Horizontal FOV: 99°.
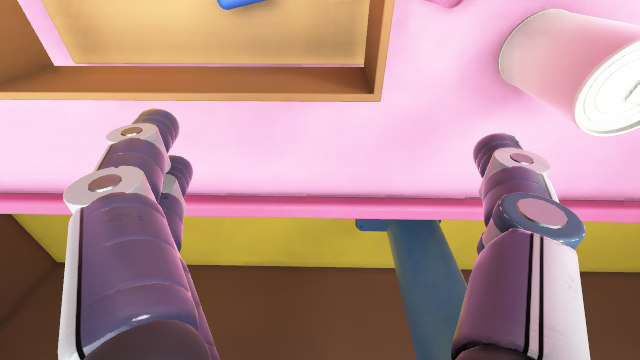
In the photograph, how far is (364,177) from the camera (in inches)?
11.74

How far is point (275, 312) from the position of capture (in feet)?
4.812

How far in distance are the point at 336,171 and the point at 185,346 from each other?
258 mm

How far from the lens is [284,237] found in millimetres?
1528

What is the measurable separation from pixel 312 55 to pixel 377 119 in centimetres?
8.3

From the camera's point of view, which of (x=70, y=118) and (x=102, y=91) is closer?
(x=102, y=91)

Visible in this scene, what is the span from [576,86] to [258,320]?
157.3 centimetres

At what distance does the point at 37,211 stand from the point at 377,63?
402 millimetres

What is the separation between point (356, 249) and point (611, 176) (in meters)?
1.353

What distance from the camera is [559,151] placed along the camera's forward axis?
27.3 cm

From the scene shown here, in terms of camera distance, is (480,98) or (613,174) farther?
(613,174)

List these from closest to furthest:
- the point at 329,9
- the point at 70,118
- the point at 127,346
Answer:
the point at 127,346, the point at 329,9, the point at 70,118

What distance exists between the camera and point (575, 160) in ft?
0.915

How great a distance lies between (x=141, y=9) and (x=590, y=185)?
454mm

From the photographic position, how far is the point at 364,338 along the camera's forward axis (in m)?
1.363

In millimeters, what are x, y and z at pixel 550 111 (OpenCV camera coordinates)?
(208, -62, 248)

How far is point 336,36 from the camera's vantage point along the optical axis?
0.209m

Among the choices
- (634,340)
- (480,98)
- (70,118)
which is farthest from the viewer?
(634,340)

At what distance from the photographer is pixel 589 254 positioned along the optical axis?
1.560m

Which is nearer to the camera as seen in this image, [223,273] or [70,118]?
[70,118]

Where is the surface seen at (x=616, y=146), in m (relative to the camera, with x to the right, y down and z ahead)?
(0.289, -0.033, 0.268)

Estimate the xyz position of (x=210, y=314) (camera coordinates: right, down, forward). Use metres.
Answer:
(-0.581, 0.714, 1.459)

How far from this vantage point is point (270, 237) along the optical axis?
5.021 ft
